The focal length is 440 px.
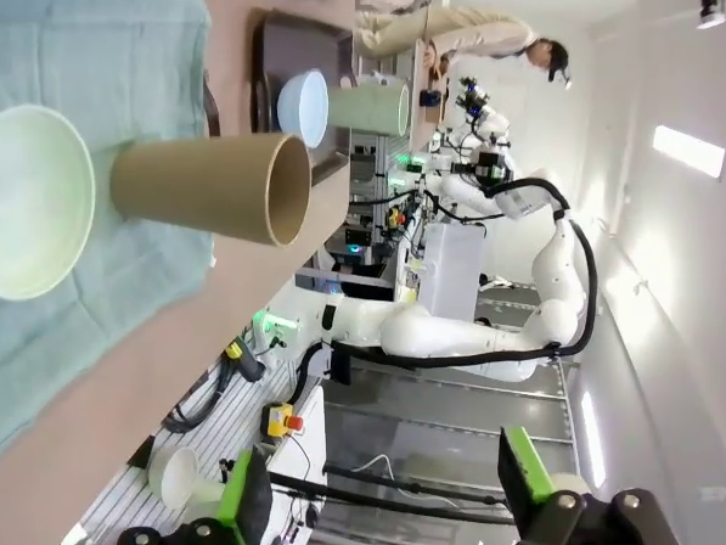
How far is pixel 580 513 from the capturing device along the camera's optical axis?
94 millimetres

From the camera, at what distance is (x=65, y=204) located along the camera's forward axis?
258 mm

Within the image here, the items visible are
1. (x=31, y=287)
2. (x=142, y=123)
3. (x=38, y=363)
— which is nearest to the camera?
(x=31, y=287)

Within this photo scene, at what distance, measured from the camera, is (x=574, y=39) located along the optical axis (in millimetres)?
4126

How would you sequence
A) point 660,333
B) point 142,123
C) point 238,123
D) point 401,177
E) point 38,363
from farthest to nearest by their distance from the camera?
point 660,333 → point 401,177 → point 238,123 → point 142,123 → point 38,363

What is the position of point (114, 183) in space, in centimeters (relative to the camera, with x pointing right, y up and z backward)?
(-21.3, 7.8, -33.4)

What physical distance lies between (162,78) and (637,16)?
4.948 metres

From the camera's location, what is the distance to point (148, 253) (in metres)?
0.402

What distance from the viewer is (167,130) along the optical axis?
0.385 m

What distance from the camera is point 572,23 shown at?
4.024 meters

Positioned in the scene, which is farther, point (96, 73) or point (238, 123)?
point (238, 123)

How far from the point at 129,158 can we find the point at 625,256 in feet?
14.016

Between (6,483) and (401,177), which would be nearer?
(6,483)

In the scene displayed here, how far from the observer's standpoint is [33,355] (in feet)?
0.894

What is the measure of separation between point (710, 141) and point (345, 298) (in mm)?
3051

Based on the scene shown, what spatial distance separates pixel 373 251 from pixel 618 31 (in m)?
4.140

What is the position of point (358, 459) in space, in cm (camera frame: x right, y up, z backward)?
(-4.0, -150.9, -335.5)

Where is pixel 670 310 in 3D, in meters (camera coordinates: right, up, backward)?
(2.341, -0.273, -2.782)

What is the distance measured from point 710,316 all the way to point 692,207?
0.870m

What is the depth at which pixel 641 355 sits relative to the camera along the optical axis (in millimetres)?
3115

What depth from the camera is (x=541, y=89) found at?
175.08 inches

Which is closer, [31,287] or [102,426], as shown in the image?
[31,287]

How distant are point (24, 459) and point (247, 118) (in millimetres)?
478
